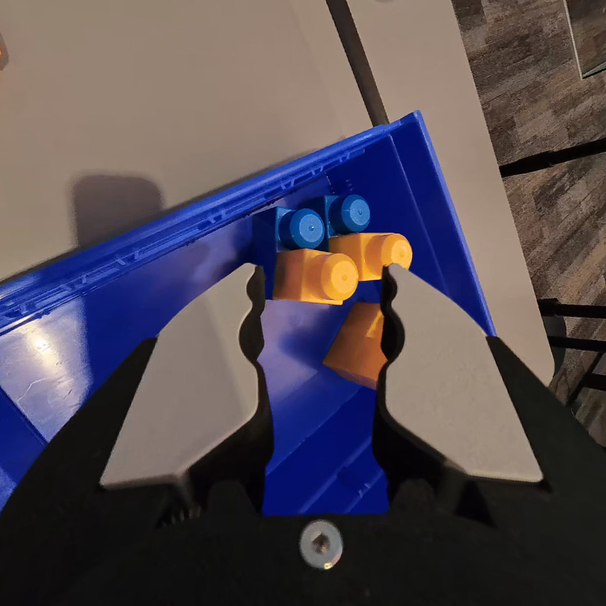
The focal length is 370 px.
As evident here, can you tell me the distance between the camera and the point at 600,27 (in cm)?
209.9

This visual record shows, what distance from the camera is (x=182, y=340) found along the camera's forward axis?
0.095 m

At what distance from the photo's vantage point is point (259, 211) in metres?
0.278

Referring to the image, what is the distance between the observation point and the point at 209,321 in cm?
10.1

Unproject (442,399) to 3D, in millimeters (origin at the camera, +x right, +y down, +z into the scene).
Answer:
(29, 20, 75)

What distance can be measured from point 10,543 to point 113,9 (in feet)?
0.944

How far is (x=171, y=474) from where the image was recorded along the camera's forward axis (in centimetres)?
6.6

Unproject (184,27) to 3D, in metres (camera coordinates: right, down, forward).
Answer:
(-0.080, -0.190, 0.250)

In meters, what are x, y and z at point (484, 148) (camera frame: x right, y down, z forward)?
(0.220, -0.187, 0.420)

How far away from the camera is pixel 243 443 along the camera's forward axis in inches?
2.82

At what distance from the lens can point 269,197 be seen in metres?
0.231

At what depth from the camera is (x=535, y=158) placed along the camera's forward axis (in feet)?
2.385

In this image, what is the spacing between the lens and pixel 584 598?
4.5 centimetres
